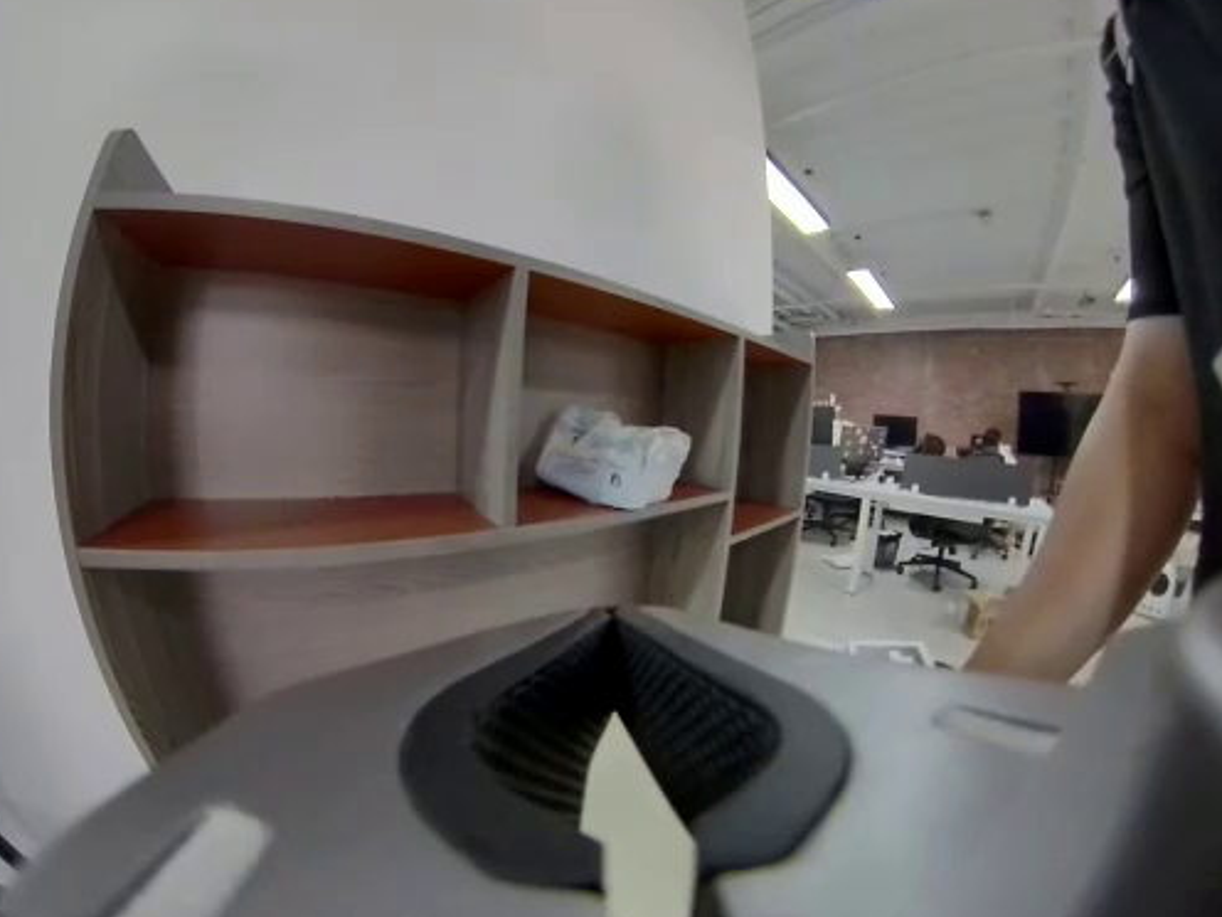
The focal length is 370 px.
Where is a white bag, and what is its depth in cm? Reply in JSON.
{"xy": [612, 454], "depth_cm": 36.7}
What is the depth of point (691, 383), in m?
0.516
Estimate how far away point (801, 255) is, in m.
3.135
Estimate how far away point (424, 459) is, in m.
0.352
